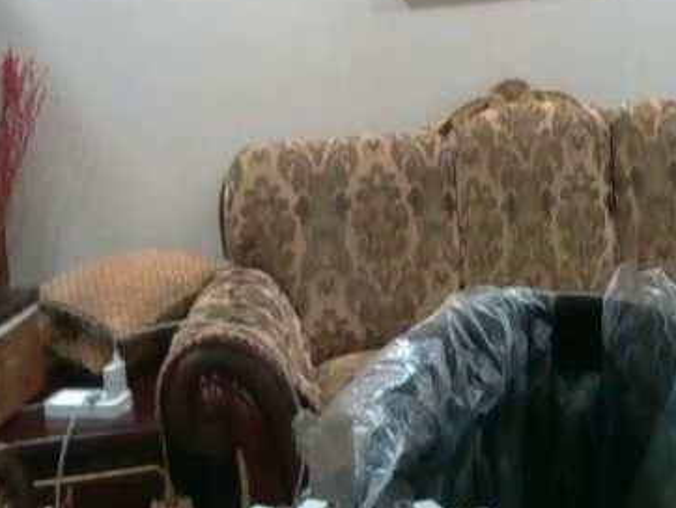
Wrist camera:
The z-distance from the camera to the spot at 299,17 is 2.10 metres.
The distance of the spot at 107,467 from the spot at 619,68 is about 1.97 metres.
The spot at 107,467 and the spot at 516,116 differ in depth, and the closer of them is the spot at 107,467.
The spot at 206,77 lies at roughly 2.09 metres from the camera.
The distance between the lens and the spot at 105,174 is 2.09 metres.
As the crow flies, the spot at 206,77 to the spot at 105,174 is 0.43 metres.
